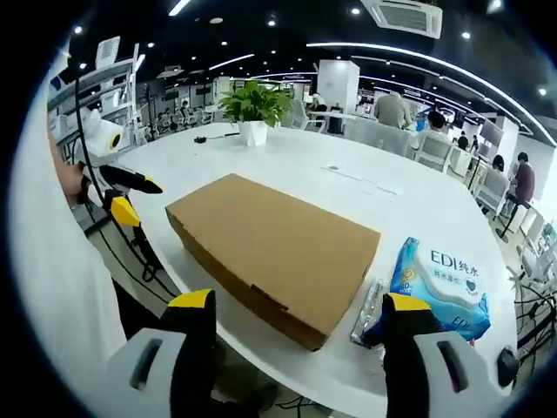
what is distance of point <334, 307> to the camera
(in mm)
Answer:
About 145 mm.
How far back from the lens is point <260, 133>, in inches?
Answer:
That's 33.5 in.
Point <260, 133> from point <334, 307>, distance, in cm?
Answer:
About 87.8 cm apart.
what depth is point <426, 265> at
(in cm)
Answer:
Its depth is about 14.3 cm.
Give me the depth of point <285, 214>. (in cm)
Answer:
Looks like 25.0 cm.
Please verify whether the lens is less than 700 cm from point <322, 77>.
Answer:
yes
